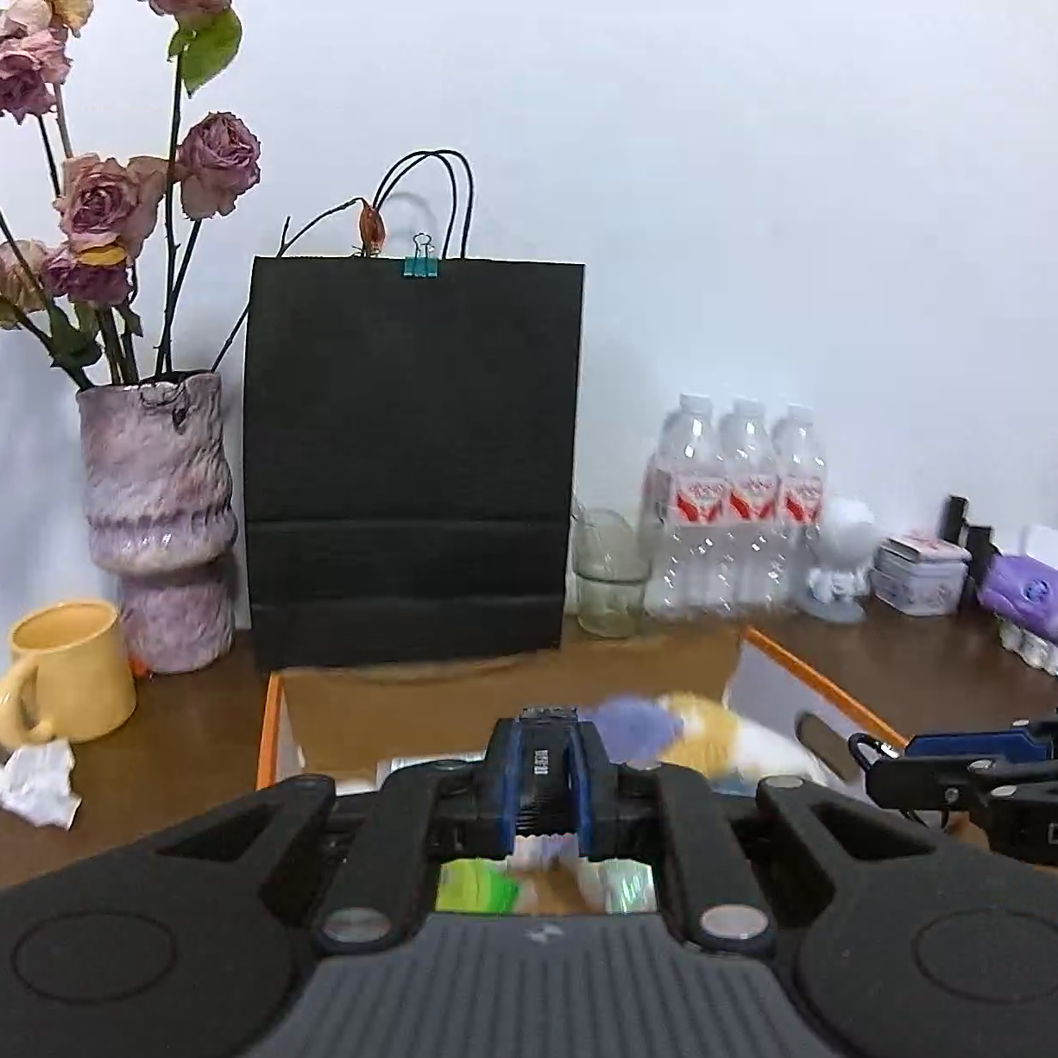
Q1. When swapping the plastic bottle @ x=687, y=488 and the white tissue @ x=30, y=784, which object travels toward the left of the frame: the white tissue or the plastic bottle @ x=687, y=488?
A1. The plastic bottle

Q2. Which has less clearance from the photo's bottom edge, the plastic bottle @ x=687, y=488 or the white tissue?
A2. The white tissue

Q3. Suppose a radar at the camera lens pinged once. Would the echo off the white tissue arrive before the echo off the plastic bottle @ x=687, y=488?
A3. Yes

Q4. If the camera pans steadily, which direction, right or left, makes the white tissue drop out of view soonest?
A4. Right

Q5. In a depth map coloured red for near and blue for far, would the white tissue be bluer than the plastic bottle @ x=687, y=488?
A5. No

